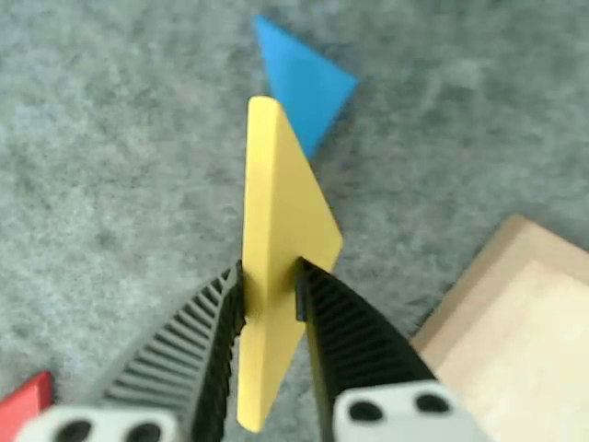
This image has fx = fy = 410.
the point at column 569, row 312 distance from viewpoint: 6 in
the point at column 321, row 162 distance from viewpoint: 5 in
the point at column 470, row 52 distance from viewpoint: 4 in
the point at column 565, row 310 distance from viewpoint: 6 in
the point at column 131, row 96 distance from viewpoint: 4 in
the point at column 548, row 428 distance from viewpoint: 7 in
